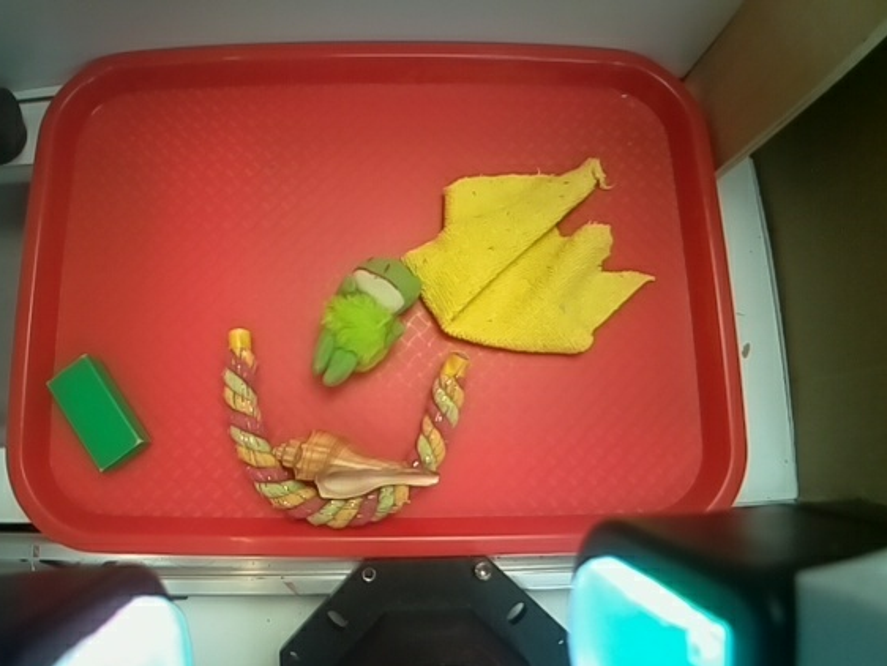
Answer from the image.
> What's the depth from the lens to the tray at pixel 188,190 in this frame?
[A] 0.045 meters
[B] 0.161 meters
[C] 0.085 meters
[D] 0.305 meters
D
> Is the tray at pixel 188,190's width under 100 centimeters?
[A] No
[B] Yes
B
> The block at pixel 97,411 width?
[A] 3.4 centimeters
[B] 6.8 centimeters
A
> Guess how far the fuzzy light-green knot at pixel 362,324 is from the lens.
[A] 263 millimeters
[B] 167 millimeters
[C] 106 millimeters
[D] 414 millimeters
A
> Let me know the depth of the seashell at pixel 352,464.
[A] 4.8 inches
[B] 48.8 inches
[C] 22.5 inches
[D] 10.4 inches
D
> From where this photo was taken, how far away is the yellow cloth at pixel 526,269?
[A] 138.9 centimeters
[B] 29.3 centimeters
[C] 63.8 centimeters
B
